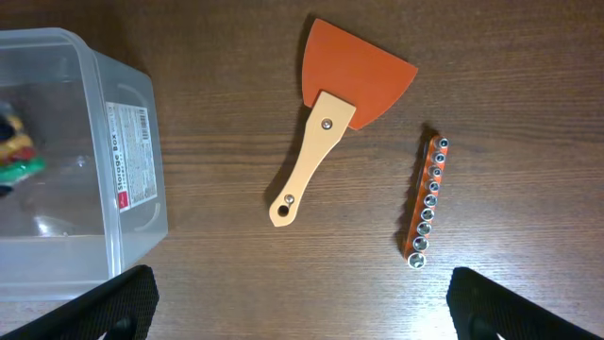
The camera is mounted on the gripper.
Horizontal move in the image needed to bring the scraper near (326,133) to the socket strip near (427,202): right.
Sliding the scraper near (326,133) over to the socket strip near (427,202) would move it in the image in this vertical direction: down.
